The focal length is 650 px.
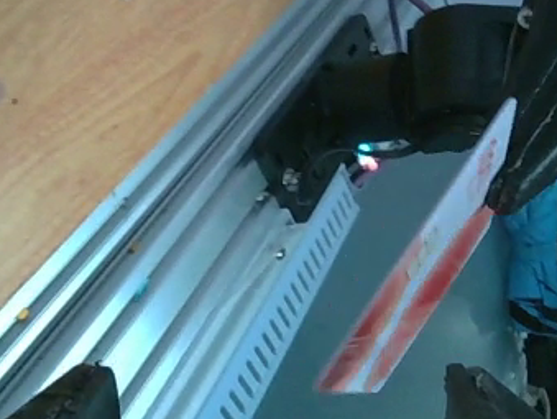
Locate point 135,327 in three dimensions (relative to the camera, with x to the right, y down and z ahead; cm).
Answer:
(-7.2, 5.9, 32.8)

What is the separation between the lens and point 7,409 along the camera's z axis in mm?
272

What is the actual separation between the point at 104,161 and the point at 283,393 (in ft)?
0.649

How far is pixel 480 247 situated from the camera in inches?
29.57

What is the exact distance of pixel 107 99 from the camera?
0.319m

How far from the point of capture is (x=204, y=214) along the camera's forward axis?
37.5 centimetres

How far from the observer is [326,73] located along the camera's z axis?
1.531 ft

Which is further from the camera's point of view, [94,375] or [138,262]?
[138,262]

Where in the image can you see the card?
(411, 283)

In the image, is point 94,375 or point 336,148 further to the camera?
point 336,148

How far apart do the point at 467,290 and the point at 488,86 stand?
373mm

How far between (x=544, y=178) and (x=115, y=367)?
0.244m

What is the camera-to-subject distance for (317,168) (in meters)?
0.452

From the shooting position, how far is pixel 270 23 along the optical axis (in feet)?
1.448

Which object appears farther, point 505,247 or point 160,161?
point 505,247

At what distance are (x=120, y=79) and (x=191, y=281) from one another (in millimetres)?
117

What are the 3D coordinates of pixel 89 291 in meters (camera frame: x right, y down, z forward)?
(-0.090, 0.039, 0.310)

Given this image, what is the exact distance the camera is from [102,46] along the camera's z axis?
1.044ft
